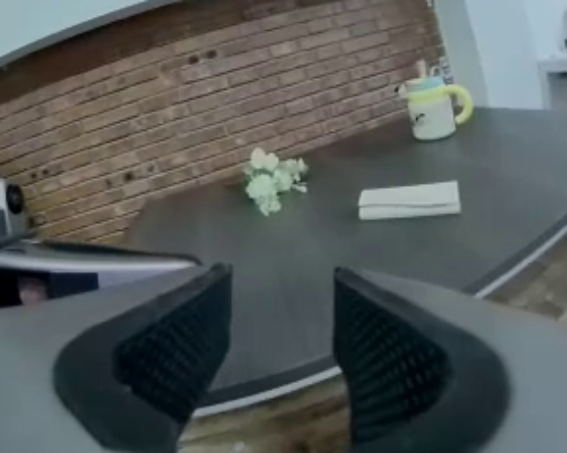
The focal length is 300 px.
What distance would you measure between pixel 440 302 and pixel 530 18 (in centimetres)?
210.8

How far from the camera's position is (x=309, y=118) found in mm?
1112

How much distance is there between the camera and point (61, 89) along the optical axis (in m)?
0.878

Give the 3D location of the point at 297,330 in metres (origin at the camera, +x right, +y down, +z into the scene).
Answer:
(0.015, 0.117, 0.343)

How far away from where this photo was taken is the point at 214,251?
21.88 inches

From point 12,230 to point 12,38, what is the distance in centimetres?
113.2

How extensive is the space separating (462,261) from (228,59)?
998mm

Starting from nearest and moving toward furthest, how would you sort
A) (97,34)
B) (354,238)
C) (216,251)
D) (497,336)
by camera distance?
(497,336) → (354,238) → (216,251) → (97,34)

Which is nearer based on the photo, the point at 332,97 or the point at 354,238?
the point at 354,238

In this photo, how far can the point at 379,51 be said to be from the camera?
105.7 centimetres

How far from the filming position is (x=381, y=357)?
0.095 meters

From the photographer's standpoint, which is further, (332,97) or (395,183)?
(332,97)

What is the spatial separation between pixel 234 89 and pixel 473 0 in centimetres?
108.1

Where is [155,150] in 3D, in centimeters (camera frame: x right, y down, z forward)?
(-48.7, -27.0, 104.5)

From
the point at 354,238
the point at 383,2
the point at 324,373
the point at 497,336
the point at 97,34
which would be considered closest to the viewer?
the point at 497,336

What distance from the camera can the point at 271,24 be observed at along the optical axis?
0.937m

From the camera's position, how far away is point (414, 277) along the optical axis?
0.352m

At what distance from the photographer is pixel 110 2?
2.287ft

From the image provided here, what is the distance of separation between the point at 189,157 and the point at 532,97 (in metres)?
1.589

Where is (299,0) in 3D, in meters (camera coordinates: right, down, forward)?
(0.069, -0.855, 0.916)

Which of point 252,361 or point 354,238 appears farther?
point 354,238

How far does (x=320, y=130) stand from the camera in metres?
1.139

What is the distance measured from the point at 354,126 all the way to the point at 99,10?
1.067 meters
